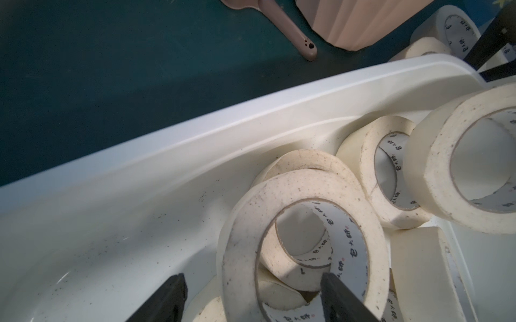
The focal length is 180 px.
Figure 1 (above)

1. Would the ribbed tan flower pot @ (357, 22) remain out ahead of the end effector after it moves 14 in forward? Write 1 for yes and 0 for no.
0
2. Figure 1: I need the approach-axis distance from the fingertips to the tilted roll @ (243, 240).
0.3 in ahead.
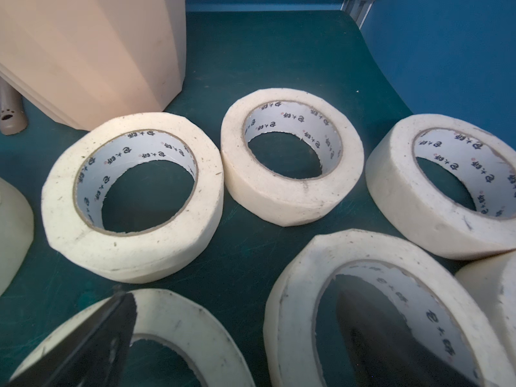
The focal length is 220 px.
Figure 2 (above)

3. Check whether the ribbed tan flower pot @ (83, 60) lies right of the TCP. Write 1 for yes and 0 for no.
0
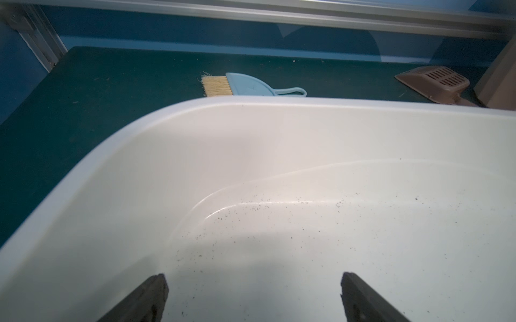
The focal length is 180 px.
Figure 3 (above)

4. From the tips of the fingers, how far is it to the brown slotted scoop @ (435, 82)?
It measures 15.8 in.
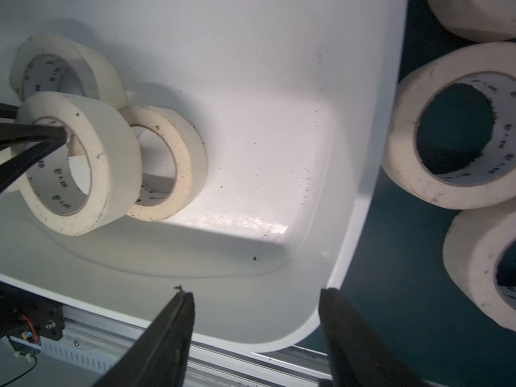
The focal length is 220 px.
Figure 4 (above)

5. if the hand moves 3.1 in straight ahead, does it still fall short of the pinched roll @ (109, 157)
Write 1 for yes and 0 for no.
1
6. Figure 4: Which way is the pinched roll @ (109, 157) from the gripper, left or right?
The pinched roll @ (109, 157)? left.
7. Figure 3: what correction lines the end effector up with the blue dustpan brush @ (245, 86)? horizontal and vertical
Go 0.6 in left and 2.7 in up.
